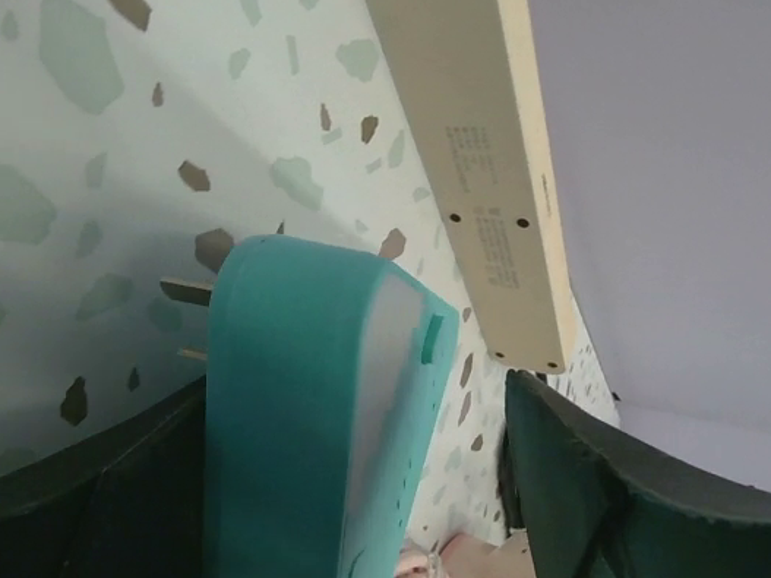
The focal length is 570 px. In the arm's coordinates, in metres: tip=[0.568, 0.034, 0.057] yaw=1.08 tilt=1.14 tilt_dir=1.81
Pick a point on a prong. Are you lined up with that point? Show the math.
Prong: pixel (186, 291)
Where the gripper would land if lowered straight down: (371, 379)
Gap right in the picture ≈ -0.024 m
Gap up in the picture ≈ 0.024 m
Picture right, in the arm's axes = (cos(yaw), sin(yaw)) = (cos(1.08), sin(1.08)) = (0.471, 0.882)
Picture up, in the arm's axes = (-sin(yaw), cos(yaw)) = (-0.882, 0.471)
Move = gap right * picture right + gap up * picture up = -0.024 * (0.471, 0.882) + 0.024 * (-0.882, 0.471) = (-0.032, -0.010) m
New position = tip + move = (0.568, 0.034) + (-0.032, -0.010) = (0.536, 0.024) m
Distance to move = sqrt((-0.032)^2 + (-0.010)^2) = 0.034 m
Lined up (within 0.02 m)? 0.034 >= 0.02, so no
